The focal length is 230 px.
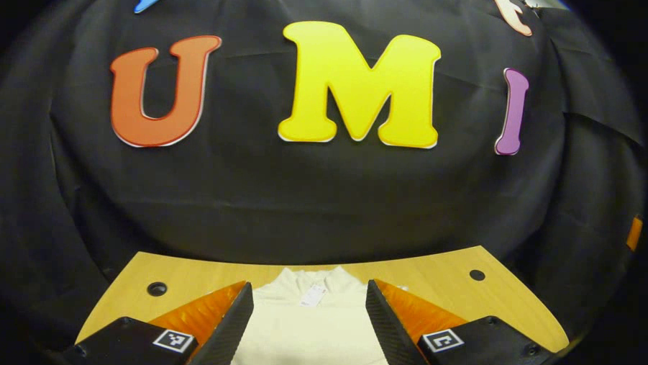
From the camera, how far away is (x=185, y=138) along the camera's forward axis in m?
0.46

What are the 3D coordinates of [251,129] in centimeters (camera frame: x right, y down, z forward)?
(-15.9, -13.3, 47.8)

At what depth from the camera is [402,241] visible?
624 millimetres

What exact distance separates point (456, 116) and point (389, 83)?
8.38 inches

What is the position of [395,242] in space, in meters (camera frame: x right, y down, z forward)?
(0.210, 0.197, 0.623)

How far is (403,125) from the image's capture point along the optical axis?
1.703 ft

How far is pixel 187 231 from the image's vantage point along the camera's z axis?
20.60 inches

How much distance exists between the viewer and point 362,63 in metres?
0.46

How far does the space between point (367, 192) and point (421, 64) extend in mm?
407

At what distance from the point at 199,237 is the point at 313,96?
0.49 m

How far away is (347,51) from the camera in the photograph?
0.45 meters

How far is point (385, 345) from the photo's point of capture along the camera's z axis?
0.09 metres

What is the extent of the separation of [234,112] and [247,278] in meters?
0.47

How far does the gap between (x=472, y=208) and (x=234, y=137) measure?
2.379 feet

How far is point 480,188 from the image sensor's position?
60.4 cm

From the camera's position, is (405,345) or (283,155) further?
(283,155)

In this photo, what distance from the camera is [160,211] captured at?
1.640ft

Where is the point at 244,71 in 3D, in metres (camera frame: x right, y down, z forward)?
(-0.177, -0.287, 0.443)

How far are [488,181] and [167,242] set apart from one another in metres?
1.00

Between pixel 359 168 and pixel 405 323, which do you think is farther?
pixel 359 168

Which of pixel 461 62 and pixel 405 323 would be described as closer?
pixel 405 323
